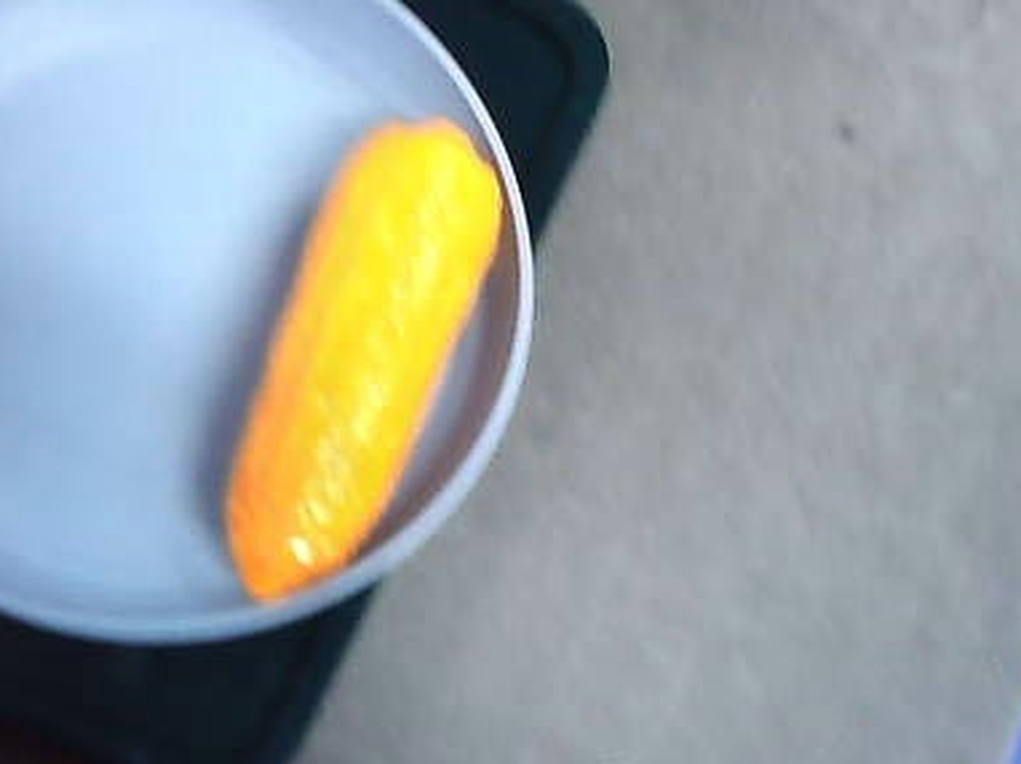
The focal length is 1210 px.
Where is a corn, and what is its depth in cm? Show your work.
Pixel: (364, 351)
Opposite edges: (258, 596), (451, 124)
Size in the image = √((451 − 258)² + (596 − 124)²) = 510 px
Actual size ≈ 14.6 cm
Distance = focal length × actual size ÷ size in the image = 1210 × 14.6 ÷ 510 = 34.6 cm
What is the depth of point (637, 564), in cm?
38.2
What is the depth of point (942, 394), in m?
0.408
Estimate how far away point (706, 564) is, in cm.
38.6
